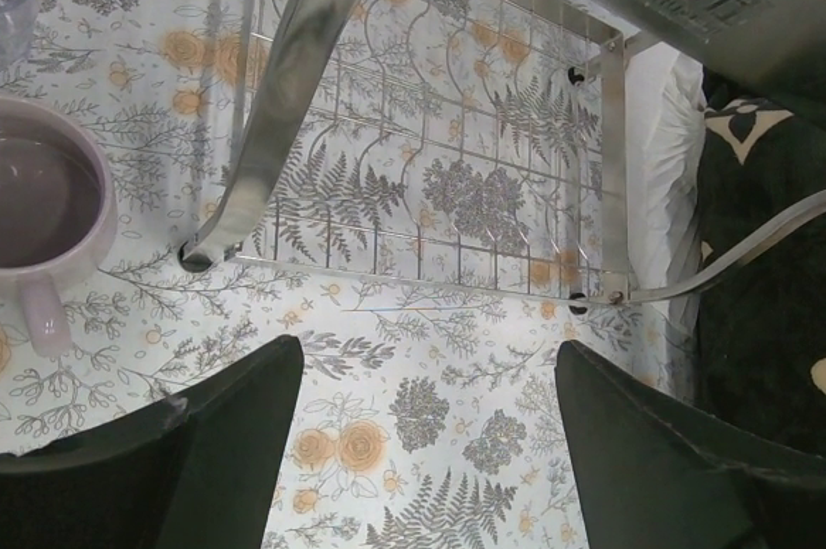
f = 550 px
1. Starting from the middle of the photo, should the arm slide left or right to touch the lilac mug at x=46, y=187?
Left
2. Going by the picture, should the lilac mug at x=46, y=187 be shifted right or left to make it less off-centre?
Right
